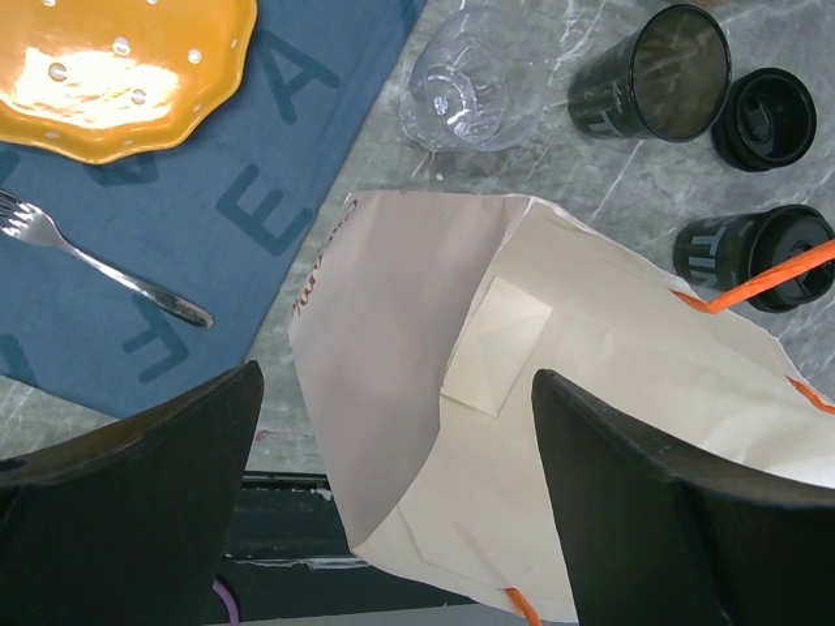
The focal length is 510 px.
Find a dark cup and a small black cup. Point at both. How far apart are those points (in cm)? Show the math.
Dark cup: pixel (659, 85), depth ≈ 40.9 cm
Small black cup: pixel (763, 131), depth ≈ 47.5 cm
Difference across the image ≈ 13.1 cm
Depth difference = 47.5 − 40.9 = 6.6 cm
Total distance = √(difference across the image² + depth difference²) = √(13.1² + 6.6²) = 14.7 cm
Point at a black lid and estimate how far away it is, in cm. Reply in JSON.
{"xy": [796, 228], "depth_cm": 39.4}
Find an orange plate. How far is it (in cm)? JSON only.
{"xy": [108, 81], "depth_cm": 31.3}
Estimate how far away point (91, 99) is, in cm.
31.2
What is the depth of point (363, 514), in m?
0.15
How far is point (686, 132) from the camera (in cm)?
36.7
